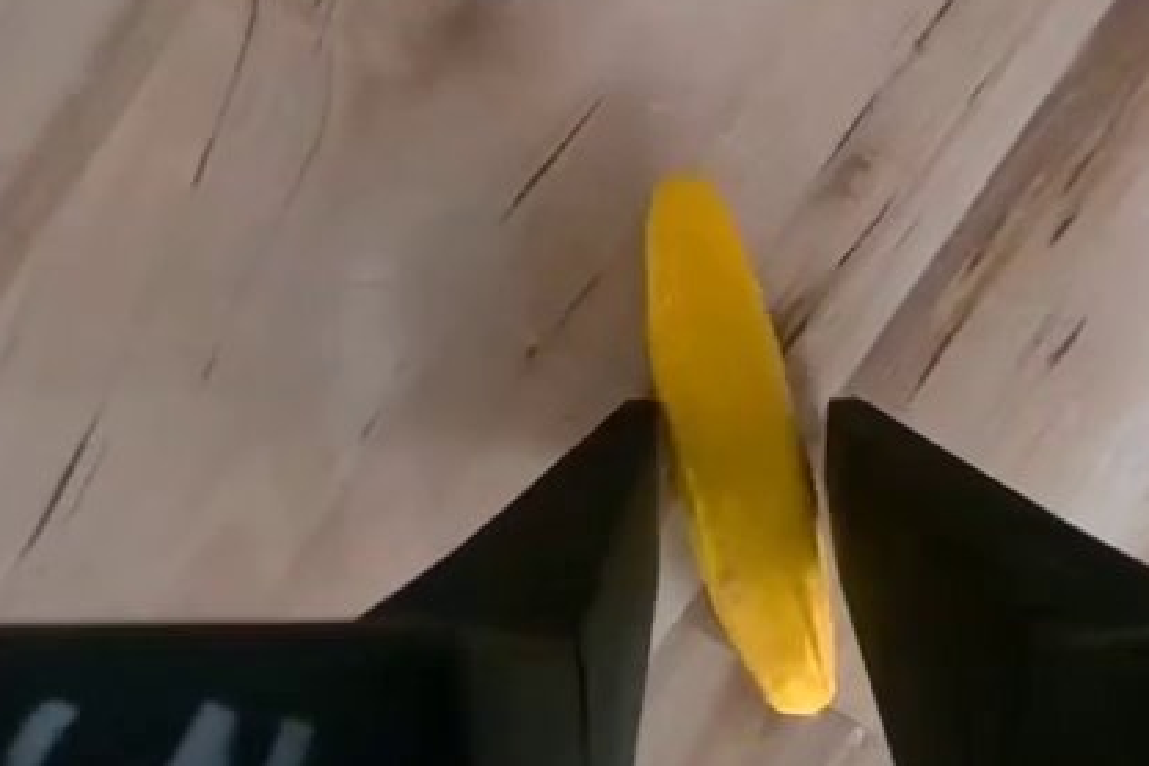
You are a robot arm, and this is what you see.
Q: How long does the small yellow plastic banana measure from end to end (meters)? Round it.
A: 0.07 m
Q: Verify: width of the small yellow plastic banana > 0.03 m? Return a boolean.
A: False
Q: How far is the small yellow plastic banana from me, looking through this camera (meters)? Round it.
A: 0.10 m
